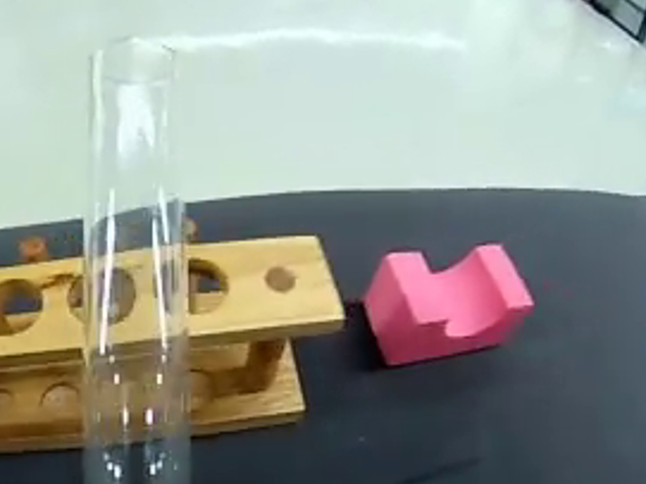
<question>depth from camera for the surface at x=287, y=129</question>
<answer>Around 184.9cm.</answer>
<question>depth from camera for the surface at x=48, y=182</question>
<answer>Around 142.6cm.</answer>
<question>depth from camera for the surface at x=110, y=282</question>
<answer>Around 9.2cm.</answer>
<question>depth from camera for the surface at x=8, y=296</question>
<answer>Around 14.0cm.</answer>
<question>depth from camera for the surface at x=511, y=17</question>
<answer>Around 362.1cm.</answer>
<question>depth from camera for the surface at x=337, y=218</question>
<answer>Around 31.6cm.</answer>
